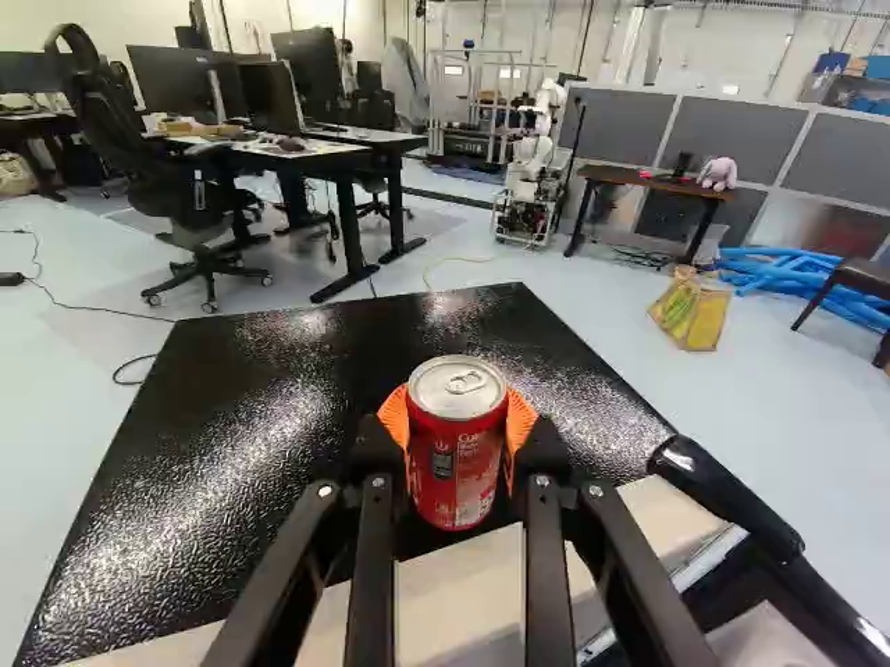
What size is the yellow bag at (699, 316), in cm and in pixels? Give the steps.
Real size ~ 37.2 cm
Edge pixels: (662, 295), (720, 328)
Size in pixels = sqrt((720 - 662)**2 + (328 - 295)**2) = 67 px
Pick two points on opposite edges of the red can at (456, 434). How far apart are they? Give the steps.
Real size ~ 11.1 cm
Edge pixels: (456, 356), (456, 530)
Size in pixels = 530 - 356 = 174 px
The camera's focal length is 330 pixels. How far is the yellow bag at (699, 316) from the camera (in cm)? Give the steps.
Depth = focal length * real size / size in pixels = 330 * 37.2 / 67 = 183.2 cm
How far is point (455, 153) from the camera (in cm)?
563.7
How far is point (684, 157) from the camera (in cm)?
257.3
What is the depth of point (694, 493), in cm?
25.0
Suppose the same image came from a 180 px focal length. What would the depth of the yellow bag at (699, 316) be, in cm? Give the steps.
Depth = focal length * real size / size in pixels = 180 * 37.2 / 67 = 99.9 cm
